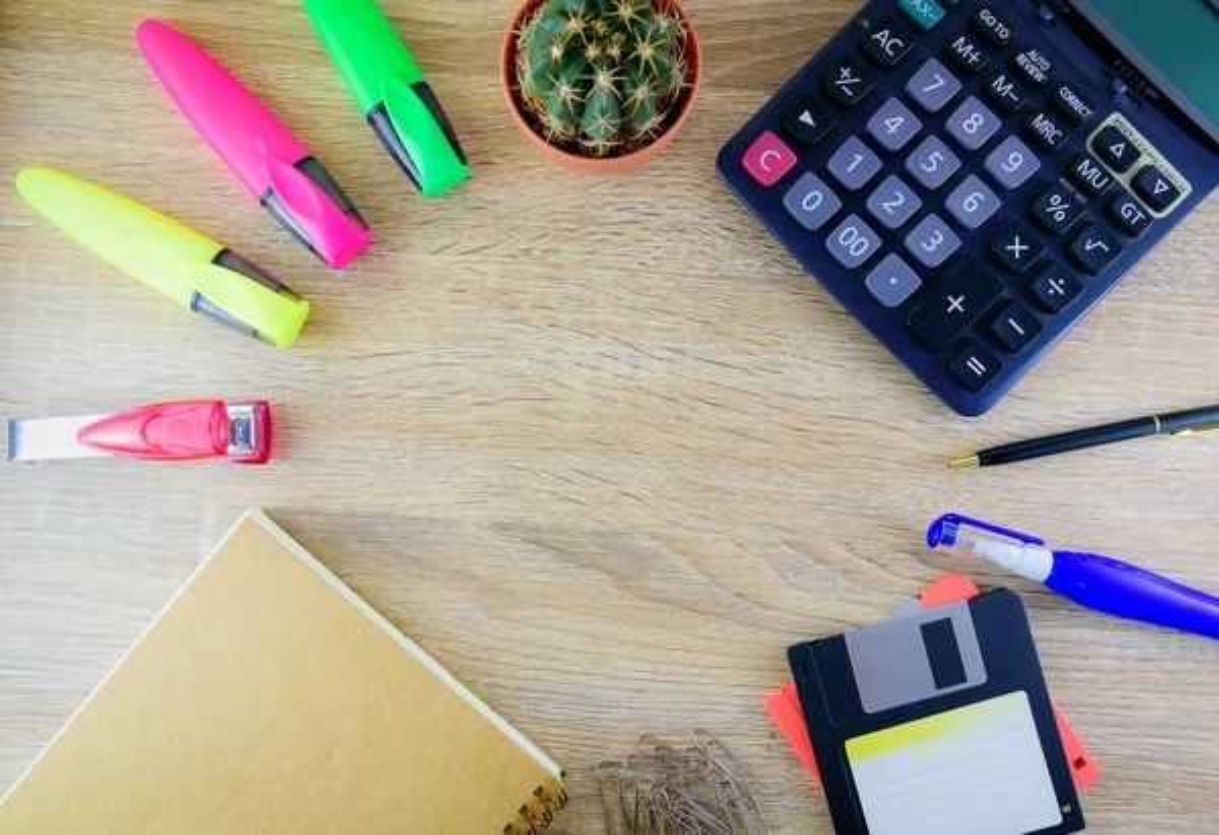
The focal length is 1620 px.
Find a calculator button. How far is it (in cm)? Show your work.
Location: (953, 305)
Opposite edges: (919, 340), (992, 273)
Size in the image = √((992 − 919)² + (340 − 273)²) = 99 px
Actual size ≈ 3.8 cm
Depth = focal length × actual size ÷ size in the image = 1620 × 3.8 ÷ 99 = 62.2 cm
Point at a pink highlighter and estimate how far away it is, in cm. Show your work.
Location: (257, 147)
Opposite edges: (143, 23), (356, 254)
Size in the image = √((356 − 143)² + (254 − 23)²) = 314 px
Actual size ≈ 12.0 cm
Depth = focal length × actual size ÷ size in the image = 1620 × 12.0 ÷ 314 = 61.9 cm
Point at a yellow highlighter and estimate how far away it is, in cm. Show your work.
Location: (167, 257)
Opposite edges: (17, 175), (299, 328)
Size in the image = √((299 − 17)² + (328 − 175)²) = 321 px
Actual size ≈ 12.2 cm
Depth = focal length × actual size ÷ size in the image = 1620 × 12.2 ÷ 321 = 61.6 cm
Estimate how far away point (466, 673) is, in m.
0.63
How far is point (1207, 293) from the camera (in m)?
0.64
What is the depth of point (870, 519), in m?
0.63
